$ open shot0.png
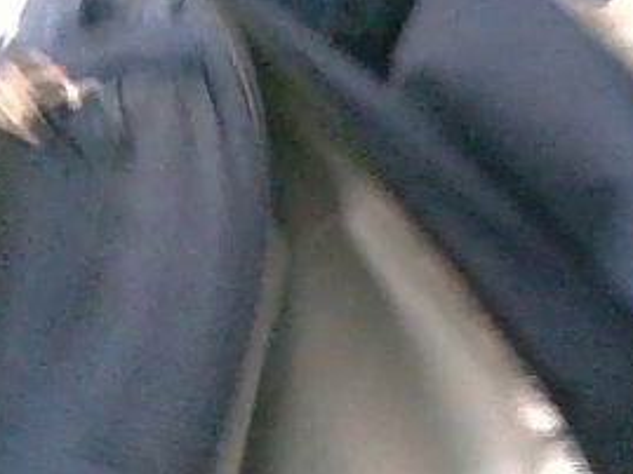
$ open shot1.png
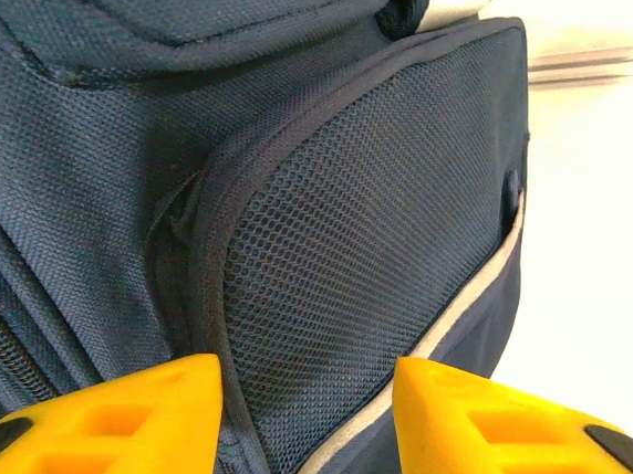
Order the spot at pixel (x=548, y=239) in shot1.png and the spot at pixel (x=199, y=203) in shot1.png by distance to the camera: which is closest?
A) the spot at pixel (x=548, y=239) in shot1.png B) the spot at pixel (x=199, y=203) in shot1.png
B
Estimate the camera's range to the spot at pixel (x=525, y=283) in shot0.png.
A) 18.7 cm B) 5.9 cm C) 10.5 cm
A
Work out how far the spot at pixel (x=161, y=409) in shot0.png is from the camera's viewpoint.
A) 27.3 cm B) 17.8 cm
B
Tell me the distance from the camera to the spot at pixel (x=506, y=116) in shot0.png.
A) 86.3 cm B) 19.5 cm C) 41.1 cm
B
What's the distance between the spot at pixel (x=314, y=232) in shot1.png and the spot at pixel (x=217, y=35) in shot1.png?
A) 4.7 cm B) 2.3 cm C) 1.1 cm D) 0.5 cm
A
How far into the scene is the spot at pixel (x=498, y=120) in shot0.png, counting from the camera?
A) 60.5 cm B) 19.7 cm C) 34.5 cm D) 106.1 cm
B
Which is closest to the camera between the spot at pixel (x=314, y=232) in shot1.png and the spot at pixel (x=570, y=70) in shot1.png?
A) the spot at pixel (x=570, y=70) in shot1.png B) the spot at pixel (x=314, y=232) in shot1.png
B
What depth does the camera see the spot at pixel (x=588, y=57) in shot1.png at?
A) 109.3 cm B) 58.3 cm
B
